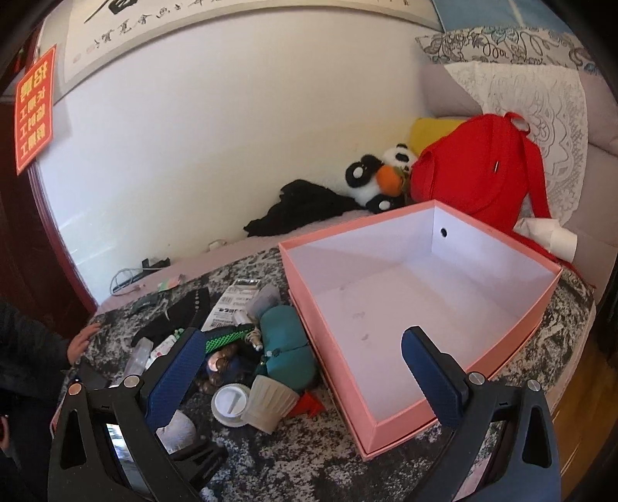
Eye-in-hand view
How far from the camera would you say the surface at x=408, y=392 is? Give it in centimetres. 24 centimetres
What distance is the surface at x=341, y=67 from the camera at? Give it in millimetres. 604 millimetres
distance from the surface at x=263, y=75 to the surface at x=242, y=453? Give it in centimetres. 90 centimetres
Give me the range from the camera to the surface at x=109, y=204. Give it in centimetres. 61 centimetres
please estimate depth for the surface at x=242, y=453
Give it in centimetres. 21 centimetres
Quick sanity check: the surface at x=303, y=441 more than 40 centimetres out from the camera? no
